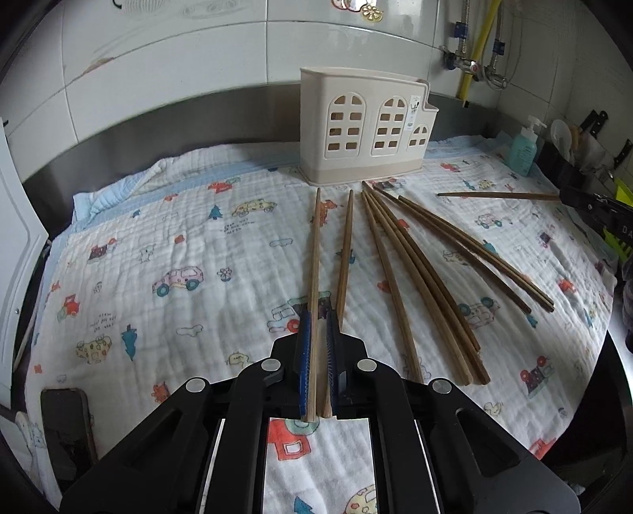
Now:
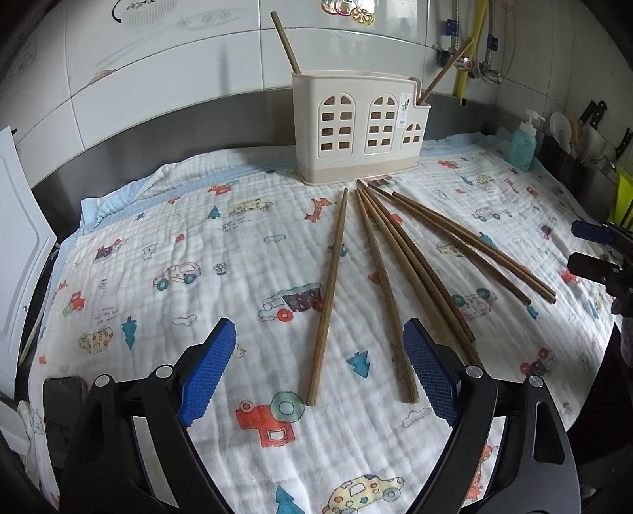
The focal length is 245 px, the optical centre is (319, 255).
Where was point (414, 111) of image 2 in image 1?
[422, 114]
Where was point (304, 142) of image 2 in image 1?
[310, 141]
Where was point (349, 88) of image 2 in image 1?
[360, 88]
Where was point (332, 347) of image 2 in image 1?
hidden
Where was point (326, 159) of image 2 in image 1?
[332, 159]
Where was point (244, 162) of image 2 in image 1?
[245, 158]
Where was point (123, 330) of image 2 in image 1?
[123, 339]
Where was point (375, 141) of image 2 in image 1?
[382, 143]
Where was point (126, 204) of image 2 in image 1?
[120, 200]
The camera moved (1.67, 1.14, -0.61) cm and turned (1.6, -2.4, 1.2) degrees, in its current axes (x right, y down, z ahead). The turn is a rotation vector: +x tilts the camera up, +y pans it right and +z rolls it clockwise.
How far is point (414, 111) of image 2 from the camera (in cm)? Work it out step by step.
Same point in image 1: (422, 114)
Lens distortion: too large to triangulate
Depth ≈ 26.8 cm
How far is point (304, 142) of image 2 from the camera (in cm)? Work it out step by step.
Same point in image 1: (310, 141)
Lens distortion: too large to triangulate
Depth ≈ 27.1 cm
